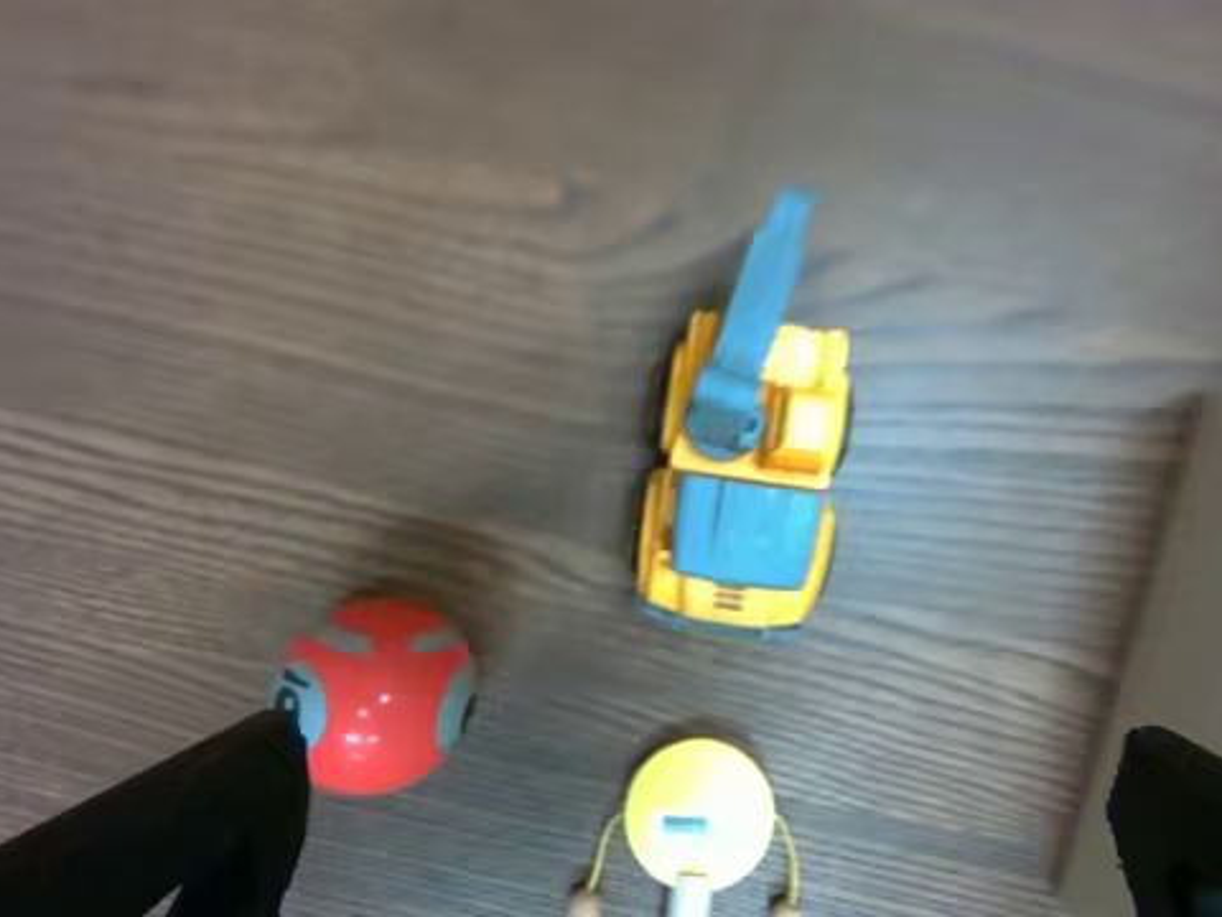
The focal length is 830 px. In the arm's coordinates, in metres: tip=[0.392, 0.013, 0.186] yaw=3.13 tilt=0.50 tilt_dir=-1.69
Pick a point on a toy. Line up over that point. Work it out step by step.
Toy: pixel (739, 518)
Going straight down, the gripper lands at: (685, 597)
Error right in the image ~ 0.014 m
Error up in the image ~ 0.024 m
Image right, in the arm's axes = (cos(yaw), sin(yaw)) = (cos(3.13), sin(3.13)) = (-1.000, 0.012)
Image up, in the arm's axes = (-sin(yaw), cos(yaw)) = (-0.012, -1.000)
Move = error right * image right + error up * image up = 0.014 * (-1.000, 0.012) + 0.024 * (-0.012, -1.000) = (-0.014, -0.024) m
New position = tip + move = (0.392, 0.013) + (-0.014, -0.024) = (0.378, -0.011) m
Distance to move = sqrt((-0.014)**2 + (-0.024)**2) = 0.028 m
Lined up before moving (within 0.02 m)? 0.028 >= 0.02, so no
